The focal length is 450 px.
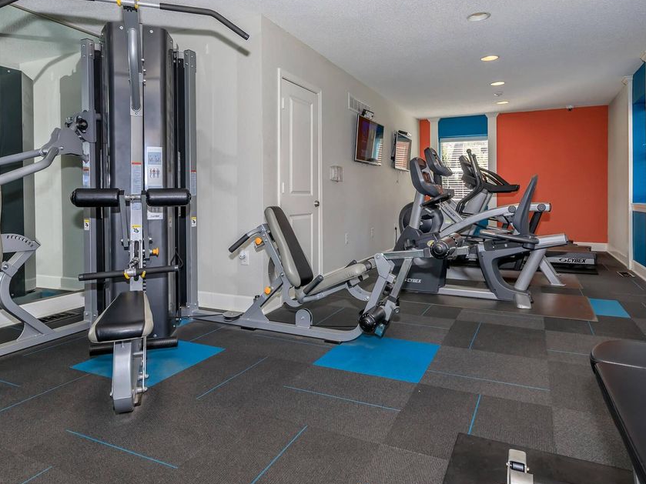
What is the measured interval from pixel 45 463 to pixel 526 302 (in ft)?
13.0

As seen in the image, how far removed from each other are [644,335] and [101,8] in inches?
188

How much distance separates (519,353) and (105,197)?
2.68 metres

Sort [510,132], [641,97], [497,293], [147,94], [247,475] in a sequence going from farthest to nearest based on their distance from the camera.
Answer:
[510,132]
[641,97]
[497,293]
[147,94]
[247,475]

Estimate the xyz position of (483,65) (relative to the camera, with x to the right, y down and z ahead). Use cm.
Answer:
(188, -209, 550)

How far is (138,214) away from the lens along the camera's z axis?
8.47 ft

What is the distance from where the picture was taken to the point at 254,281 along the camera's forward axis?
3.93 m

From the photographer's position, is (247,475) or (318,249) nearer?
(247,475)

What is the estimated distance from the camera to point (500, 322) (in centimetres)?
378

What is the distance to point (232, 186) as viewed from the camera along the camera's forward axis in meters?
3.96

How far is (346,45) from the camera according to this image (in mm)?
4592

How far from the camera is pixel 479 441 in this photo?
1891 millimetres

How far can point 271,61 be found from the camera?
3900 millimetres

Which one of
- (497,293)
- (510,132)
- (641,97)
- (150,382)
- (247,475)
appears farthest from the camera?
(510,132)

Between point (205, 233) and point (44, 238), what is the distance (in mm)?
1515

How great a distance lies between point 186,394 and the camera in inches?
88.5

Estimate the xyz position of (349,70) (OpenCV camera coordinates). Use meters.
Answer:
(0.32, -2.12, 5.58)

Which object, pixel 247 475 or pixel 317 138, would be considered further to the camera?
pixel 317 138

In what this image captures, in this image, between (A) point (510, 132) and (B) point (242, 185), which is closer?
(B) point (242, 185)

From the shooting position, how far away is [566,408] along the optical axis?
223cm

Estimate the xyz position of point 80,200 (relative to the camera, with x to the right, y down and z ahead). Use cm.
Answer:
(-132, -23, 234)

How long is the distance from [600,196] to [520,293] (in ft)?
16.2

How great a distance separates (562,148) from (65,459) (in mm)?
8837
